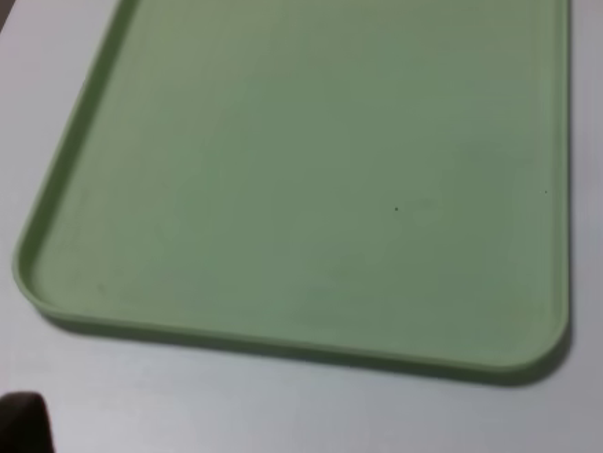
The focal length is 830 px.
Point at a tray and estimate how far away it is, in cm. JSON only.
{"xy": [311, 159], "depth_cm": 45.7}
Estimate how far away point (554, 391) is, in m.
0.382
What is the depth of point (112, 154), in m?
0.462
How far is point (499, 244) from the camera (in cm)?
42.4
